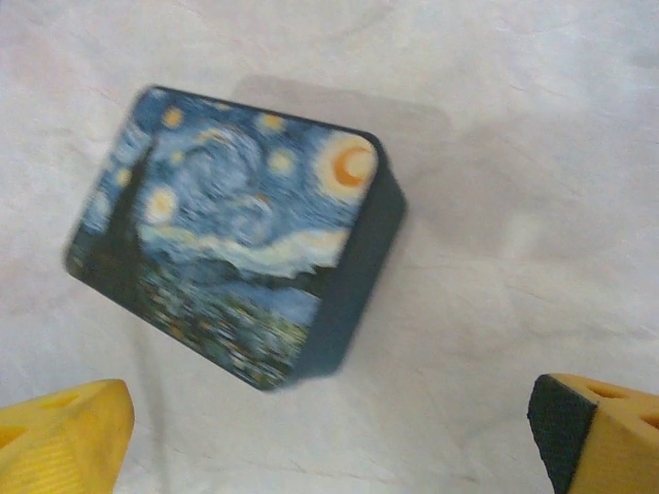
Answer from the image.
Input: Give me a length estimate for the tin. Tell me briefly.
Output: I make the tin about 18.4 cm.
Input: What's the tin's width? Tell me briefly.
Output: Approximately 12.9 cm.
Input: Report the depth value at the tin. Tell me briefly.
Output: Estimated at 19.9 cm.
